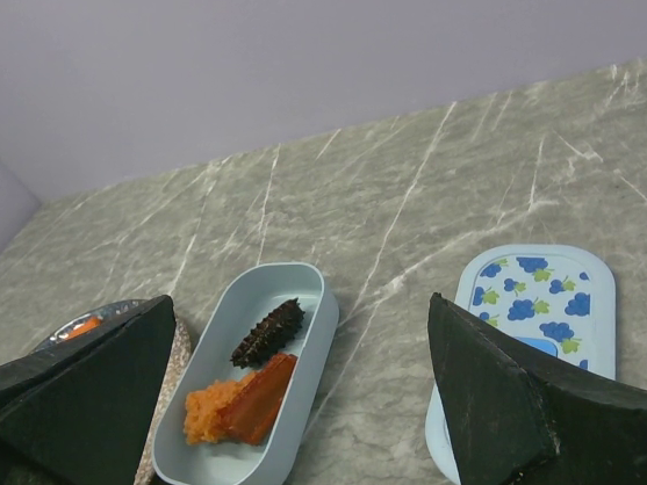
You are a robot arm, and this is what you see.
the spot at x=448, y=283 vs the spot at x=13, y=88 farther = spot at x=13, y=88
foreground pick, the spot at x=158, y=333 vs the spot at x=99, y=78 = spot at x=158, y=333
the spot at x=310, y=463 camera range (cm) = 31.1
